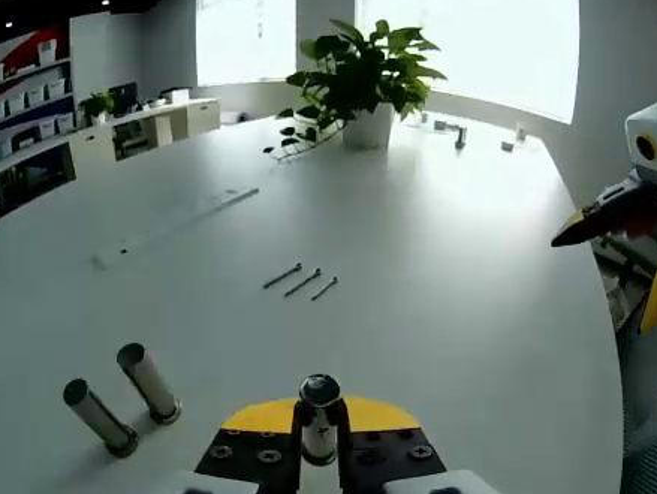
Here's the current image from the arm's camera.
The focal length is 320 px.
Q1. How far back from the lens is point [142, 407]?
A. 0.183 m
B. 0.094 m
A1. A

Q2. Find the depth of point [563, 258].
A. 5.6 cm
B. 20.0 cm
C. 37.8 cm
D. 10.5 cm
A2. C

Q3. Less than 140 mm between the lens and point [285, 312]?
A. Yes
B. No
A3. B

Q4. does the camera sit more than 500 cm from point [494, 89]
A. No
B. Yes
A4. A

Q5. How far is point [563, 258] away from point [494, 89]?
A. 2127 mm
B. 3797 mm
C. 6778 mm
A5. A

